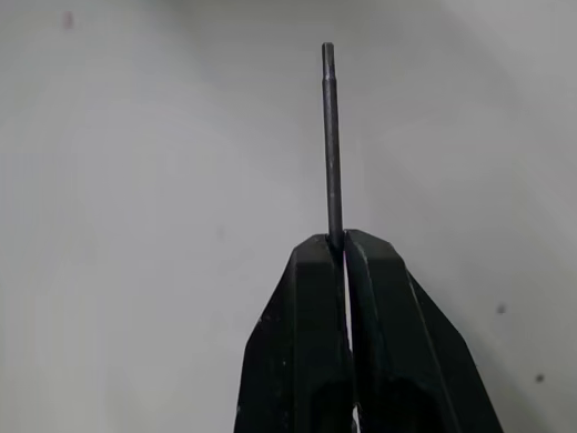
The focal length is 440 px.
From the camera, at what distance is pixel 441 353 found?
6.4 cm

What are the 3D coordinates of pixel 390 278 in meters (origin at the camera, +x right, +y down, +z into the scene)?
(0.017, 0.010, 0.074)

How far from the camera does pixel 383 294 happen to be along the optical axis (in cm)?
7.1

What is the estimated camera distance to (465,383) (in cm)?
6.2

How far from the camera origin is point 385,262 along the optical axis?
0.077 metres

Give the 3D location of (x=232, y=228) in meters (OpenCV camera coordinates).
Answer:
(-0.020, 0.004, 0.158)

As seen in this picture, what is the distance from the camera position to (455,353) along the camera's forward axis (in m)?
0.065

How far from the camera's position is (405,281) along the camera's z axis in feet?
0.240

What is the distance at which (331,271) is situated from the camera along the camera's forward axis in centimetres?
7.5

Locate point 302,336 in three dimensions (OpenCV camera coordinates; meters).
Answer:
(0.002, 0.018, 0.065)

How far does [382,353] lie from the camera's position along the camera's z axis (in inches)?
2.47

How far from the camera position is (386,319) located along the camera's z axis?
0.219 feet
